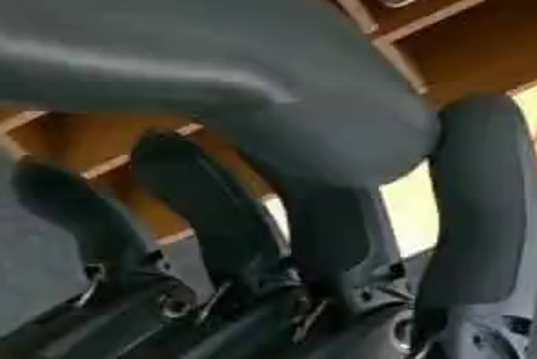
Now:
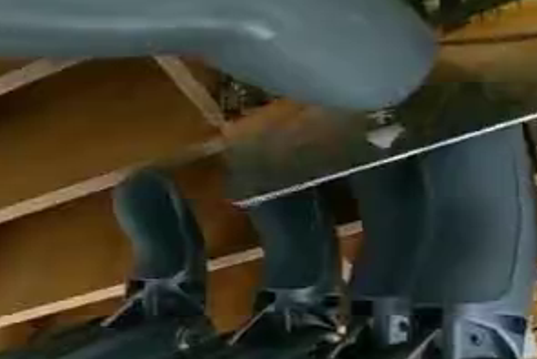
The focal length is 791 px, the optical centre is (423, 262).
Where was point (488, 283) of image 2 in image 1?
moved
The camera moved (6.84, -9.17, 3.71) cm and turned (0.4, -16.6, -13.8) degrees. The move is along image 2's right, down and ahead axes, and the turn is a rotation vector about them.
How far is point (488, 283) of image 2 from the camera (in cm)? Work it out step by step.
In image 1: it moved, so can't triangulate
Depth by eye ~ 12.9 cm
